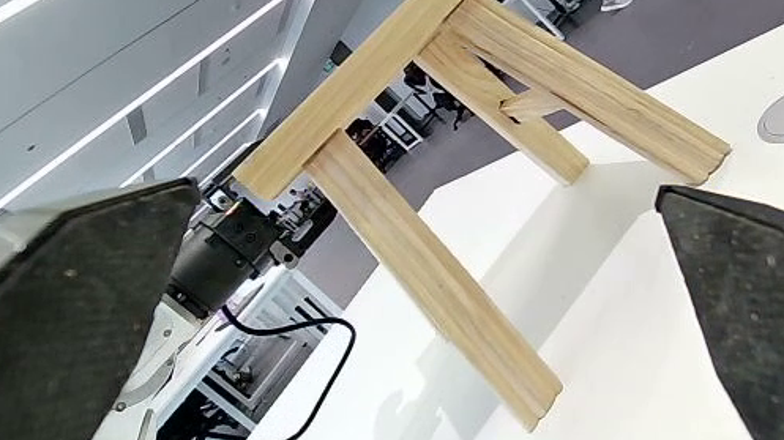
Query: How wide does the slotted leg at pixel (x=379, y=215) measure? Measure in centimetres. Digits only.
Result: 3.4
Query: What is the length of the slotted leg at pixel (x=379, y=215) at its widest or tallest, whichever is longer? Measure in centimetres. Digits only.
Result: 20.7
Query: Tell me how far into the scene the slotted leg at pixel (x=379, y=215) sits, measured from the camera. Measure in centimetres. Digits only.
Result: 29.7
